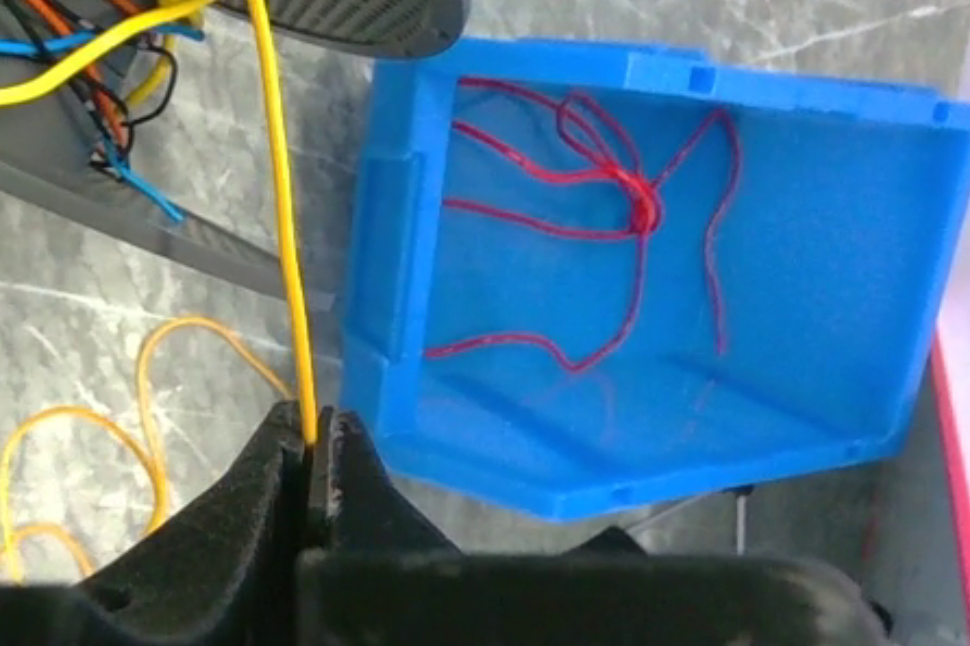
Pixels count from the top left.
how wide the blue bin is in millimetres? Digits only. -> 152
